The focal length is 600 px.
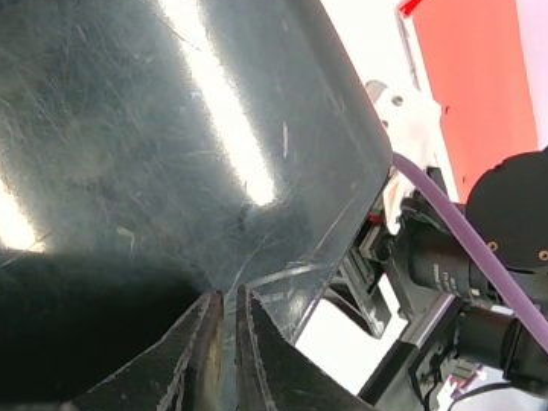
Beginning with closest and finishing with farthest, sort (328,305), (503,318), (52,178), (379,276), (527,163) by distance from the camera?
(52,178), (527,163), (379,276), (328,305), (503,318)

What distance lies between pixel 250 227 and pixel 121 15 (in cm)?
5.9

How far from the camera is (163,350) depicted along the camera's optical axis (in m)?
0.10

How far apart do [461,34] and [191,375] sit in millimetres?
577

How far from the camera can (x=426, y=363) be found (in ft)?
2.12

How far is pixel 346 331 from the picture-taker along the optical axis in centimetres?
54.0

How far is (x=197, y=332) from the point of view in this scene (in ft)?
0.37

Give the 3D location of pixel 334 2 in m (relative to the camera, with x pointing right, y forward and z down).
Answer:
(0.044, 0.460, -0.153)

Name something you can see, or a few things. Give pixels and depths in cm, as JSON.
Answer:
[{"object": "black box", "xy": [3, 86], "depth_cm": 10.2}]

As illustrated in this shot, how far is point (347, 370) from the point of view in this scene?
0.55m

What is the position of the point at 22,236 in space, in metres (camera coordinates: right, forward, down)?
(-0.047, 0.107, 0.006)

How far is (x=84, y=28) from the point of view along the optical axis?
0.368ft

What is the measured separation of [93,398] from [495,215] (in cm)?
23.2

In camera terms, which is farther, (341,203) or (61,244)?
(341,203)

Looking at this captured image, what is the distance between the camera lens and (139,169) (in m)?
0.12

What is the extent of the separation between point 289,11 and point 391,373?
525 millimetres

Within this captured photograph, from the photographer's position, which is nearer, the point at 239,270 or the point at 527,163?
the point at 239,270

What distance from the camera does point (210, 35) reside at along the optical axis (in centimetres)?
13.3
